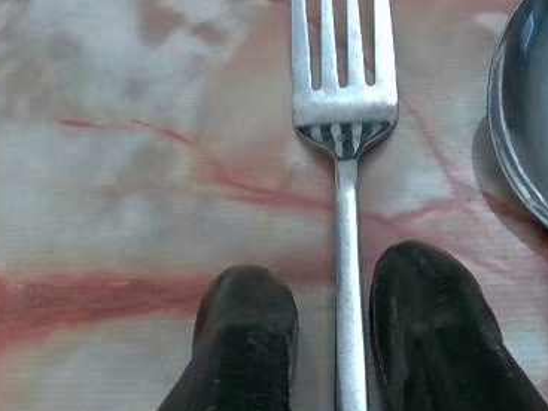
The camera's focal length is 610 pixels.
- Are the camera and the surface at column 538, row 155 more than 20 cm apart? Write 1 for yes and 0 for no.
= 0
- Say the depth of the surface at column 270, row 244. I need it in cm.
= 12.4
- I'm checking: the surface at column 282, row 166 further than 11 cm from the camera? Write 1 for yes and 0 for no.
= 1
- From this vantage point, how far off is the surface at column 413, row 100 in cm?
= 13.8
